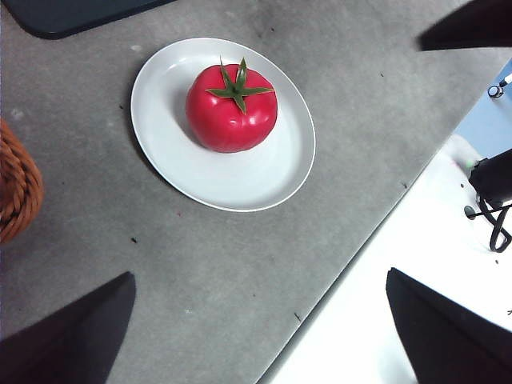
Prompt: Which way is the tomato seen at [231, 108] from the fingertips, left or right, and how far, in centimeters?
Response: 2.6 cm to the left

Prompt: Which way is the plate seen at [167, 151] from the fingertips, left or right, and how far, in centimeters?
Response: 8.6 cm to the left

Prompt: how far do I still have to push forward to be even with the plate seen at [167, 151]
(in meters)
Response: 0.214 m

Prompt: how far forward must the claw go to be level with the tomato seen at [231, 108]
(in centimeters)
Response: 20.4 cm

